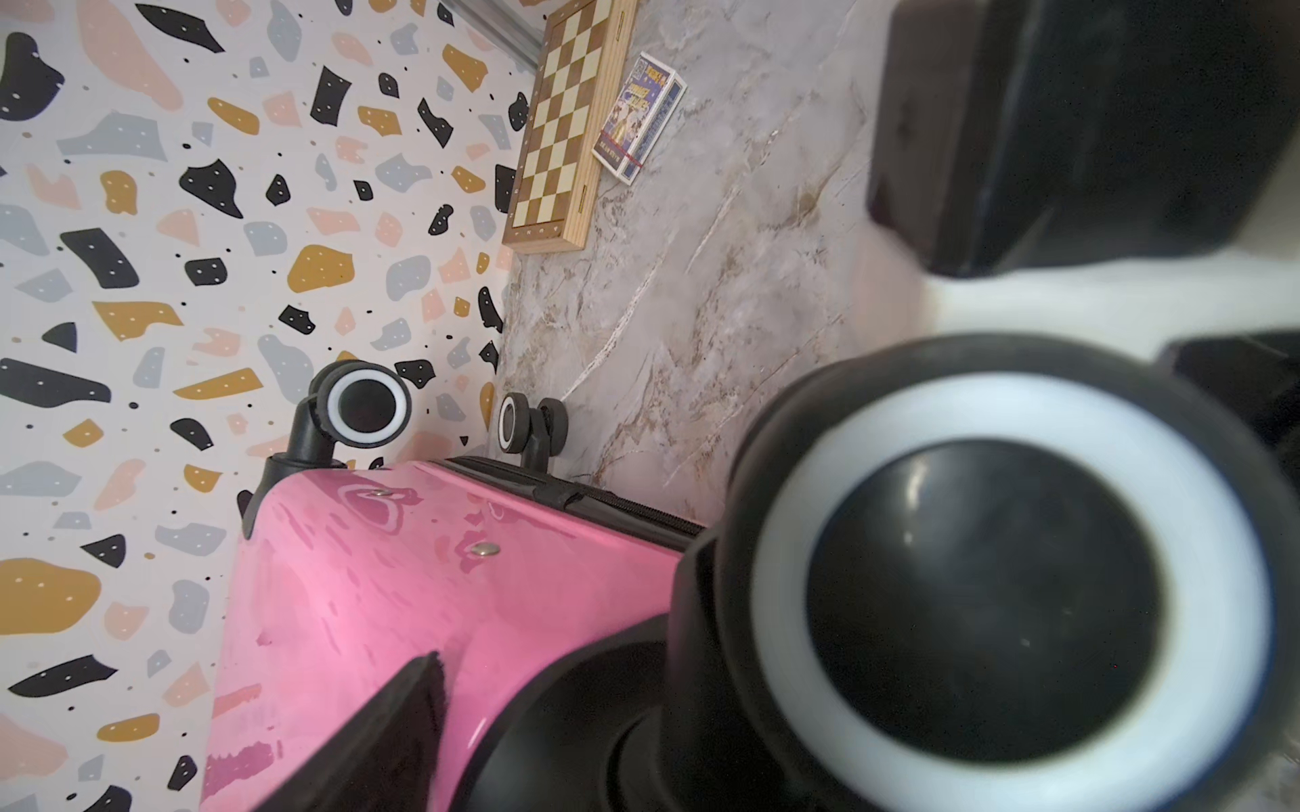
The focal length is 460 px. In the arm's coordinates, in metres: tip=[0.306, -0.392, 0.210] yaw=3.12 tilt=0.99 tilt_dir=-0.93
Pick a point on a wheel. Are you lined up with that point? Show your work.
Wheel: at (363, 398)
Spot straight below the gripper: (903, 595)
Error right in the picture ≈ -0.242 m
Error up in the picture ≈ 0.106 m
Picture right, in the arm's axes = (cos(yaw), sin(yaw)) = (cos(3.12), sin(3.12)) = (-1.000, 0.022)
Picture up, in the arm's axes = (-sin(yaw), cos(yaw)) = (-0.022, -1.000)
Move = error right × picture right + error up × picture up = -0.242 × (-1.000, 0.022) + 0.106 × (-0.022, -1.000) = (0.240, -0.111) m
New position = tip + move = (0.306, -0.392) + (0.240, -0.111) = (0.546, -0.503) m
Length of the move = √(0.240² + (-0.111)²) = 0.264 m
Lined up (within 0.02 m)? 0.264 ≥ 0.02, so no
